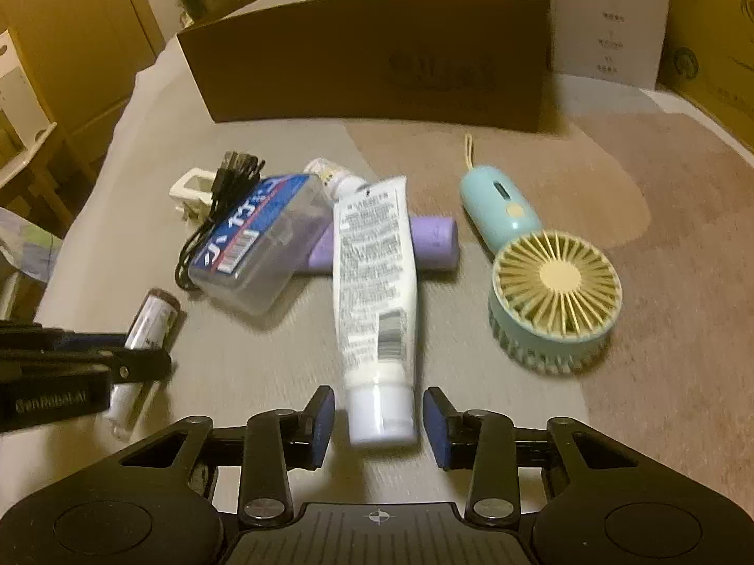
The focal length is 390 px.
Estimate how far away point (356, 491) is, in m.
0.15
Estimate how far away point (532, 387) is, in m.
0.17
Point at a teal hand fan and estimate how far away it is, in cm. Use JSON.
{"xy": [552, 291], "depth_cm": 15.9}
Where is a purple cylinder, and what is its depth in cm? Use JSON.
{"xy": [435, 244], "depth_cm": 19.5}
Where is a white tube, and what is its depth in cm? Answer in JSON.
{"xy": [377, 296], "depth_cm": 15.8}
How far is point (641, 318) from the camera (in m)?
0.18
